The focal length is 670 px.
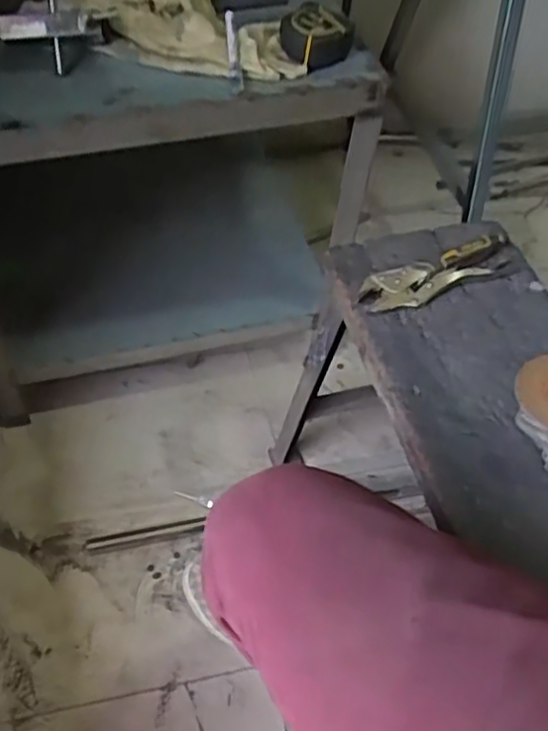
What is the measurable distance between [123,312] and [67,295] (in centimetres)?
9.4

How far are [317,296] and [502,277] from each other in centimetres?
41.8

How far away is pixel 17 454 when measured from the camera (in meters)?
1.14

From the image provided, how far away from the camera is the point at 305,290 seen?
49.05 inches

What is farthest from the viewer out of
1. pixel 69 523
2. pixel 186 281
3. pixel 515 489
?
pixel 186 281

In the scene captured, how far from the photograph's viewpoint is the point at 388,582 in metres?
0.43

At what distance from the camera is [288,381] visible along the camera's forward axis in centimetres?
129.1

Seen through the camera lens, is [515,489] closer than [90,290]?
Yes

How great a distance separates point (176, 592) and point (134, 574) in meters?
0.07

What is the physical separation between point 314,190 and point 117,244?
501 mm

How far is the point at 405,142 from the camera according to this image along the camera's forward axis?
5.037ft

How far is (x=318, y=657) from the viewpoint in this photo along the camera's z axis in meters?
0.43

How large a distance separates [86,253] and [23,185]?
13.8 cm

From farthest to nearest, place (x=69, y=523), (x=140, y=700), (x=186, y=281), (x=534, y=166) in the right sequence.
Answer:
(x=534, y=166)
(x=186, y=281)
(x=69, y=523)
(x=140, y=700)

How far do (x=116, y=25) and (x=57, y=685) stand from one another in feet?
2.85

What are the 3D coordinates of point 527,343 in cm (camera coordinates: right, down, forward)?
(28.8, -2.1, 81.3)

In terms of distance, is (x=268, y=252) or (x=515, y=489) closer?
(x=515, y=489)

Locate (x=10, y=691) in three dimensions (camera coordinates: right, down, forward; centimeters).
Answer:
(-37.2, 46.0, 87.0)

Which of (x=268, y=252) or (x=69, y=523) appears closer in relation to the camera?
(x=69, y=523)

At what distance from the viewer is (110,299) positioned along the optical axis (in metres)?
1.12

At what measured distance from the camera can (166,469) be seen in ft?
3.67

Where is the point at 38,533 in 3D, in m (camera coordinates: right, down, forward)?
(-0.380, 0.269, 1.028)

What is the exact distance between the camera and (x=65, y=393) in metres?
1.16
